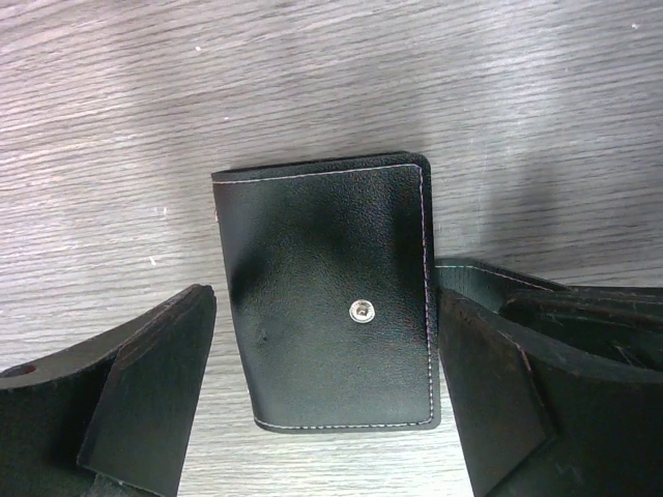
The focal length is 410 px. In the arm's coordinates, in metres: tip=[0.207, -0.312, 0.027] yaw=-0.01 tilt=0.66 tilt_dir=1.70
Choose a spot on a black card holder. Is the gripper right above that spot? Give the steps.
Black card holder: at (327, 238)
Where the gripper would land: (323, 300)
Gap right in the image ≈ 0.002 m
Gap up in the image ≈ 0.024 m
Image right, in the arm's axes = (cos(yaw), sin(yaw)) = (cos(-0.01), sin(-0.01)) = (1.000, -0.010)
Image up, in the arm's axes = (-sin(yaw), cos(yaw)) = (0.010, 1.000)
Move = gap right × image right + gap up × image up = 0.002 × (1.000, -0.010) + 0.024 × (0.010, 1.000) = (0.002, 0.024) m
New position = tip + move = (0.207, -0.312) + (0.002, 0.024) = (0.209, -0.288) m
Distance to move = √(0.002² + 0.024²) = 0.024 m
Lined up (within 0.02 m)? 0.024 ≥ 0.02, so no
